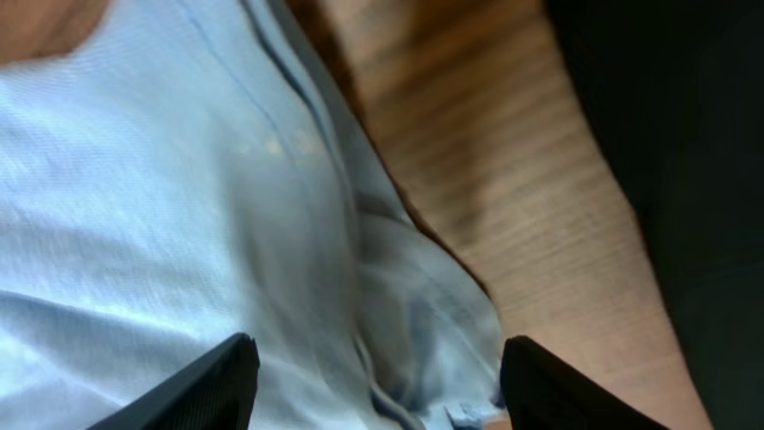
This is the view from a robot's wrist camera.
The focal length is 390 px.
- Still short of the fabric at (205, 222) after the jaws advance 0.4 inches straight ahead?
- Yep
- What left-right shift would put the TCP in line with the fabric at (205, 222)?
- 1.9 inches to the left
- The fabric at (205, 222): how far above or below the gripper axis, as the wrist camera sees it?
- 0.9 inches up
